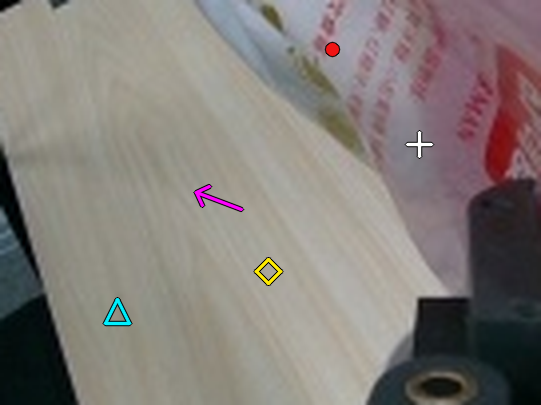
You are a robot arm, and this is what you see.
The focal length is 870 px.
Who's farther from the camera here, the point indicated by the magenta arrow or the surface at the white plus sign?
point indicated by the magenta arrow

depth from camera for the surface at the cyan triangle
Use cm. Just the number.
39.7

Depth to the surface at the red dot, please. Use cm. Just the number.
15.4

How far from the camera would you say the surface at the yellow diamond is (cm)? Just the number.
37.4

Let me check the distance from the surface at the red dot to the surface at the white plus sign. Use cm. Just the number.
2.3

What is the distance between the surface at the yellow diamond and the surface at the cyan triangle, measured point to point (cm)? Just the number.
7.0

